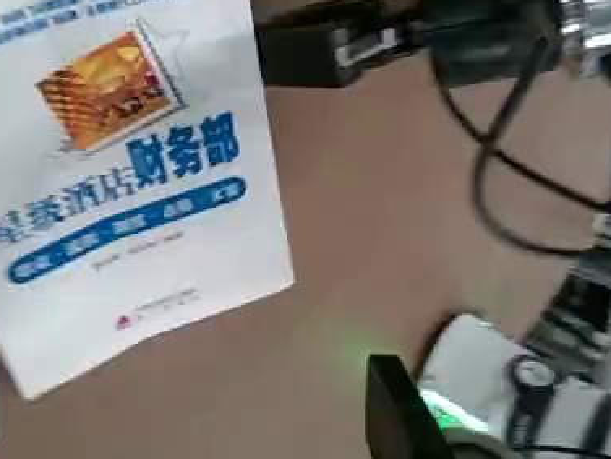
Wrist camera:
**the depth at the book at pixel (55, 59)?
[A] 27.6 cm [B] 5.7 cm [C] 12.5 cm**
A

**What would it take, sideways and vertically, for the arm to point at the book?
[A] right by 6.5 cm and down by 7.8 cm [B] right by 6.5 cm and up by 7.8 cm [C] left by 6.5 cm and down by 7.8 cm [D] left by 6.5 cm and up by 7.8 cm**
D

